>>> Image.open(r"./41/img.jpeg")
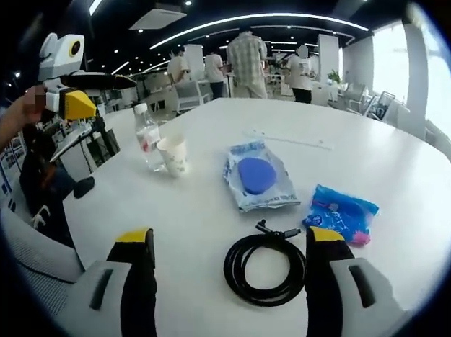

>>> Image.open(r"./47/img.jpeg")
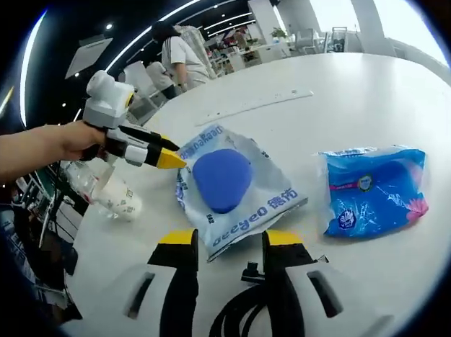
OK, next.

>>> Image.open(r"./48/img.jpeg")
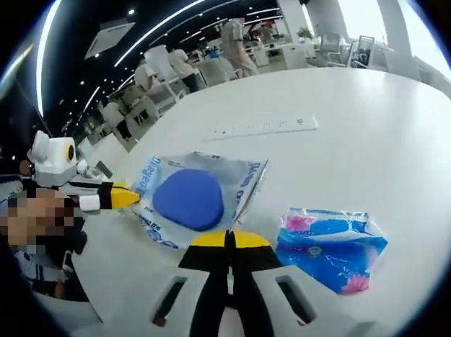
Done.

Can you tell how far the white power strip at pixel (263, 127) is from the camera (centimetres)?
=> 35.4 centimetres
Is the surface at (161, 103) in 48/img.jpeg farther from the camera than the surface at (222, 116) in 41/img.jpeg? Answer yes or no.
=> Yes
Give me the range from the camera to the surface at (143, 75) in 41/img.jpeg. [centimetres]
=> 455.7 centimetres
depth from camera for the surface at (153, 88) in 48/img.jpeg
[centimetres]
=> 206.2 centimetres
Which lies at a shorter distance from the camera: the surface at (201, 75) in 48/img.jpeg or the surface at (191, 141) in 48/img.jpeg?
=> The surface at (191, 141) in 48/img.jpeg
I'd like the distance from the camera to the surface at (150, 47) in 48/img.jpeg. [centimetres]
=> 376.4 centimetres
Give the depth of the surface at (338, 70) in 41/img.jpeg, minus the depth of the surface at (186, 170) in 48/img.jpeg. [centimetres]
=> 295.3 centimetres
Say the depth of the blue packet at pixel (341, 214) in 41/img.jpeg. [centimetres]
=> 18.6 centimetres
